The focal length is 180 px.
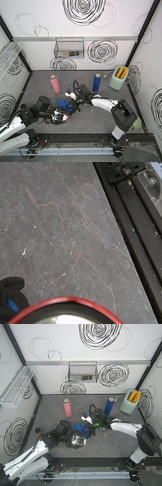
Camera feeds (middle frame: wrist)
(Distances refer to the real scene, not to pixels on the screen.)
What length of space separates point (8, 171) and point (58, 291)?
371 mm

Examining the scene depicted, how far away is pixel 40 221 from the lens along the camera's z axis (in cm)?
38.9

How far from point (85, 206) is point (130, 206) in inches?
3.36

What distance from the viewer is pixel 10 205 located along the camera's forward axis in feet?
1.450

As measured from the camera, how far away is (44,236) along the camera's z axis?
1.215 ft

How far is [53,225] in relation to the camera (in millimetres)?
375

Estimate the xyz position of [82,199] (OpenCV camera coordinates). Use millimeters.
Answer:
(0, -84, 383)

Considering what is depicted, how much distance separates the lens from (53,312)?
2.82 inches

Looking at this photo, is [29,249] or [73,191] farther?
[73,191]

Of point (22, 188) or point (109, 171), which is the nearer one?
point (109, 171)

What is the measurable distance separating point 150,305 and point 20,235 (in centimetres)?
27.6

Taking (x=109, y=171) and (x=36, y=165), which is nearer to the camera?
(x=109, y=171)

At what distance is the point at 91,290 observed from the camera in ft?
0.968

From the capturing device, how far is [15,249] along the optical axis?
377 millimetres

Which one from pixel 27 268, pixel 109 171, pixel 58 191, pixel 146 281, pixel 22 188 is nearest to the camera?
pixel 146 281

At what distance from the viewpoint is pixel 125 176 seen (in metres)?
0.361

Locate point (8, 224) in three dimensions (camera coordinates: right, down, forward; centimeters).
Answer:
(-17.1, -4.0, 41.5)

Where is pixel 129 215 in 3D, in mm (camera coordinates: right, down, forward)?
(85, -45, 337)

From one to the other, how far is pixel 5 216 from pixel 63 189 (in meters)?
0.151

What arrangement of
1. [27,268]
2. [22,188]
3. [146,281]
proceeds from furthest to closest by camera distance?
[22,188], [27,268], [146,281]

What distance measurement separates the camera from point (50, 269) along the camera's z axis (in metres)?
0.333

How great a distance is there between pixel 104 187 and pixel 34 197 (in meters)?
0.165

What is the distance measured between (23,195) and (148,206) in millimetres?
284
